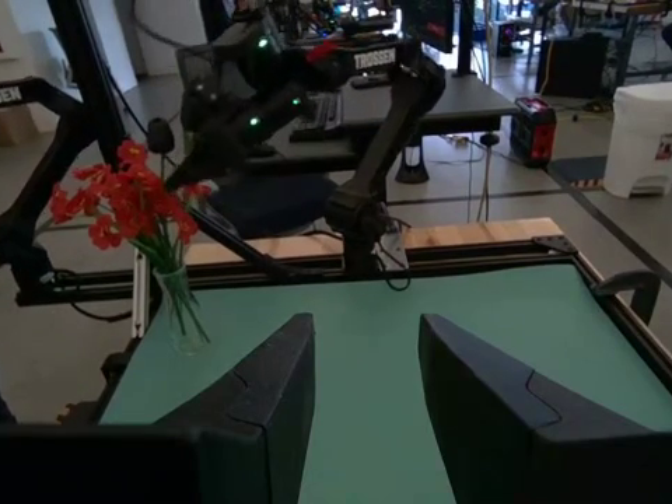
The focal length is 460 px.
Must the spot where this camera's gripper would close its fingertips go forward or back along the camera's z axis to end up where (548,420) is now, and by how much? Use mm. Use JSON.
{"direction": "back", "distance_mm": 50}

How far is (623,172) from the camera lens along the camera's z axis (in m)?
2.770

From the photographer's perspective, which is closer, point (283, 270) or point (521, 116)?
point (283, 270)

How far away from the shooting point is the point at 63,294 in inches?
32.87

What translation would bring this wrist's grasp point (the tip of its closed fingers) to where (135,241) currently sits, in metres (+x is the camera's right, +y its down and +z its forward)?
(-0.251, -0.031, 0.433)

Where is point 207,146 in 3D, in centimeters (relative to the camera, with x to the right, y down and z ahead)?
(-14.3, -11.8, 50.5)

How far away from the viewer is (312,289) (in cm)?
78.3

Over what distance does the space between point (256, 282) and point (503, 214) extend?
2252 mm

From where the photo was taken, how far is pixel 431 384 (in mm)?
94

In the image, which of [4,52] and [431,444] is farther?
[4,52]

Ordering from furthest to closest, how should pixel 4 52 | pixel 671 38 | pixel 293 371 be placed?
pixel 4 52 → pixel 671 38 → pixel 293 371

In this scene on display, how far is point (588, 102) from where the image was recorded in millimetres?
4430

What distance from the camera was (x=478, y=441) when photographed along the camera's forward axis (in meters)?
0.074

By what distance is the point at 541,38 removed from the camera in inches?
181.42

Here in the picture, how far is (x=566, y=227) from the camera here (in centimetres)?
256.0

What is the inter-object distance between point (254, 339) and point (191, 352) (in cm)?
9.5

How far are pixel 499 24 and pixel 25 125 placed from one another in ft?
17.906

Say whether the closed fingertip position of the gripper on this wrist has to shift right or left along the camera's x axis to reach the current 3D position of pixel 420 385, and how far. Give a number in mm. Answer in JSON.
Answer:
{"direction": "right", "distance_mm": 101}

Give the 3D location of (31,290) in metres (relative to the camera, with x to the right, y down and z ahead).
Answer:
(-0.562, 0.071, 0.822)

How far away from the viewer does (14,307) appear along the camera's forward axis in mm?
2334

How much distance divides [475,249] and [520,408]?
2.681 ft

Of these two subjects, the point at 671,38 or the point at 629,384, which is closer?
the point at 629,384

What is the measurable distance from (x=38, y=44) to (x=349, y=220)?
584.2cm

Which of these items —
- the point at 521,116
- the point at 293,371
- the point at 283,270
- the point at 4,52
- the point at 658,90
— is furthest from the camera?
the point at 4,52

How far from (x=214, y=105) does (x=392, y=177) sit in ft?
8.771

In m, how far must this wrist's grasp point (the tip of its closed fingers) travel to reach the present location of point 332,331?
0.593

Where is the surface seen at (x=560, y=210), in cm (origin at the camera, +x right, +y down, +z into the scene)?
(133.6, -24.6, 272.1)
